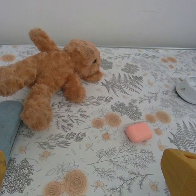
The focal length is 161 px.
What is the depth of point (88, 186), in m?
0.29
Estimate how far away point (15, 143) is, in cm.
32.4
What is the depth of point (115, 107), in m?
0.43
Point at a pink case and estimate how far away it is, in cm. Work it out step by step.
Pixel: (139, 131)
Opposite edges: (126, 135), (150, 129)
Span in the image = sqrt((150 - 126)^2 + (135 - 129)^2) = 25 px
Physical span: about 5.9 cm
Distance from the camera = focal length * physical span / span in the image = 161 * 5.9 / 25 = 38.0 cm
